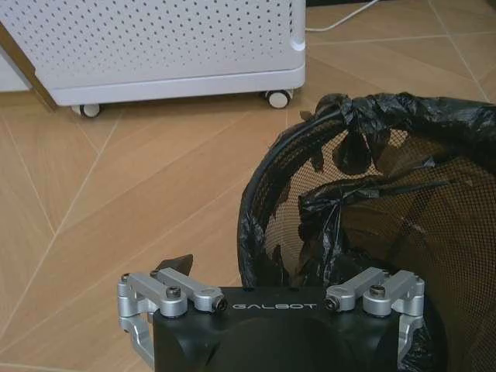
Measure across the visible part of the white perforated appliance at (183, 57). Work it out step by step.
Actual size ~ 55.1 cm
Endpoints: (29, 57), (304, 57)
Apparent size = 304 - 29 = 275 px
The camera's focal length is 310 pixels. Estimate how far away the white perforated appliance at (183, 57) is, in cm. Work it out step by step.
Distance from the camera = focal length * actual size / apparent size = 310 * 55.1 / 275 = 62.1 cm
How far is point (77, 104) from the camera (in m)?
0.693
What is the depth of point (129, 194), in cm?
58.1
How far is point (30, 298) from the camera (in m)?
0.476
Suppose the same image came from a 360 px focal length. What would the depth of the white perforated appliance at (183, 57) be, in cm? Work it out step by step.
Distance from the camera = focal length * actual size / apparent size = 360 * 55.1 / 275 = 72.1 cm
